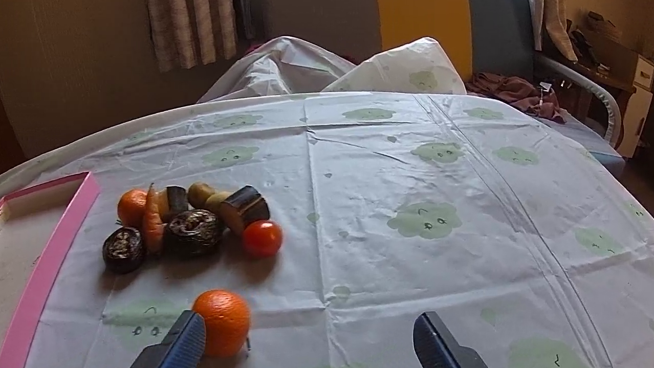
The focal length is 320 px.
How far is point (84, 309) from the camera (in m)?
0.20
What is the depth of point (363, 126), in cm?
37.6
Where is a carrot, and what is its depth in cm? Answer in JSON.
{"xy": [153, 223], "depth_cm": 23.4}
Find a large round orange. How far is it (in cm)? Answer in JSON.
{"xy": [224, 310], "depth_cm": 15.8}
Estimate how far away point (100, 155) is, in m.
0.38
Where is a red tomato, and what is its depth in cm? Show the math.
Position in the image: (264, 234)
Endpoints: (242, 239), (282, 237)
Apparent span = √((282 − 242)² + (239 − 237)²) = 40 px
Physical span ≈ 3.0 cm
Distance from the camera = focal length × physical span / apparent span = 320 × 3.0 / 40 = 24.0 cm
